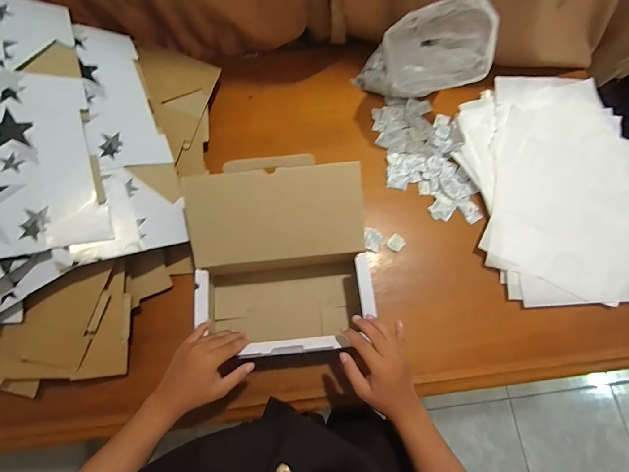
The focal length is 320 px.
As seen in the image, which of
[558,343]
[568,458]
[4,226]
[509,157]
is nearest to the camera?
[4,226]

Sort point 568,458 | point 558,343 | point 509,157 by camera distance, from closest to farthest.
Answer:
1. point 558,343
2. point 509,157
3. point 568,458

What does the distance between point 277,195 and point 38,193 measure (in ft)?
1.117

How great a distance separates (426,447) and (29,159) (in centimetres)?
67.0

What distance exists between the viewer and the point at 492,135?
649 millimetres

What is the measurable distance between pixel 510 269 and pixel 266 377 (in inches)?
19.02

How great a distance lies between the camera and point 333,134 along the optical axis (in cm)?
70.7

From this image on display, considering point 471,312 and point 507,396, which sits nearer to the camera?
point 471,312

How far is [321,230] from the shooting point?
52.4cm

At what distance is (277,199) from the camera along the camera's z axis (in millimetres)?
513

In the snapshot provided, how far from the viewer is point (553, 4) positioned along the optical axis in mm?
584

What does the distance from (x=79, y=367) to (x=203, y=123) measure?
49.0cm

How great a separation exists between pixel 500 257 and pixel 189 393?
563 millimetres

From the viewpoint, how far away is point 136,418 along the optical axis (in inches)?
15.66

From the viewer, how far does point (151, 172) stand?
55.6cm

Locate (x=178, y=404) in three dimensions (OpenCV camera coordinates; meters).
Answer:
(-0.175, 0.218, 0.413)

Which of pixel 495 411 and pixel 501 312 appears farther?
pixel 495 411

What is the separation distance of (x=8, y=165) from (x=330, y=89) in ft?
1.965

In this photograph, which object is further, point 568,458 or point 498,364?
point 568,458

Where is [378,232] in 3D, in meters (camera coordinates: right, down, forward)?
(0.128, -0.008, 0.636)

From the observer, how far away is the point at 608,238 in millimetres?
588

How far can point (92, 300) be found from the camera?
0.513m

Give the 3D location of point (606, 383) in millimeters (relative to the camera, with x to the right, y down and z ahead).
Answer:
(1092, 552, 1197)
